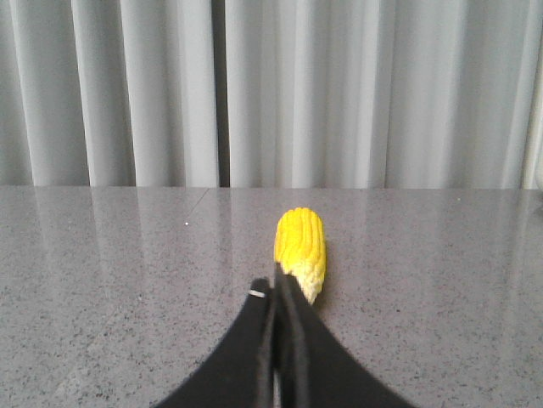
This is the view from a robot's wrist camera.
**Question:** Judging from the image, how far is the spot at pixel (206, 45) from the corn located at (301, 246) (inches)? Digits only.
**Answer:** 18.4

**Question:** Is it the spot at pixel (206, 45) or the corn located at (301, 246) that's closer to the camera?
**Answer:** corn located at (301, 246)

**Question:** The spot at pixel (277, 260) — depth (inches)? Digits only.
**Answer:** 14.4

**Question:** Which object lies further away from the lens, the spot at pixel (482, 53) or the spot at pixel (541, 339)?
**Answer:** spot at pixel (482, 53)

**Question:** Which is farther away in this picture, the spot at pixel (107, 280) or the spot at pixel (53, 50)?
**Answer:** spot at pixel (53, 50)

